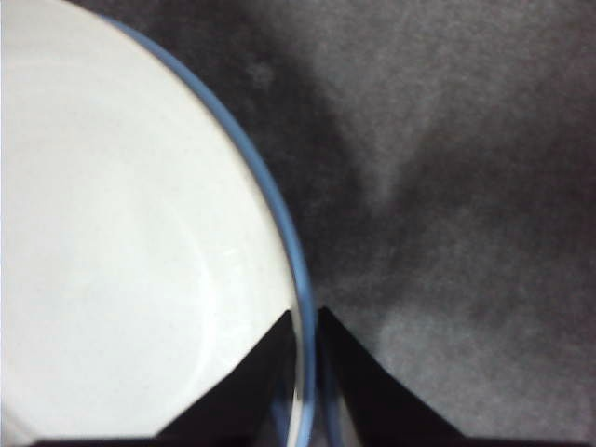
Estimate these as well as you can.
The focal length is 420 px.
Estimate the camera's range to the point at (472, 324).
About 118 millimetres

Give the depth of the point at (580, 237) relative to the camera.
About 104 millimetres

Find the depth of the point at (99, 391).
About 181 millimetres

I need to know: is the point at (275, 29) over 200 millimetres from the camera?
Nope

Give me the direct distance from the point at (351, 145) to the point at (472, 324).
About 61 millimetres

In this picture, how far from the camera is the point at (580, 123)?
About 99 millimetres

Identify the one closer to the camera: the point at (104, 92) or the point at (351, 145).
The point at (351, 145)

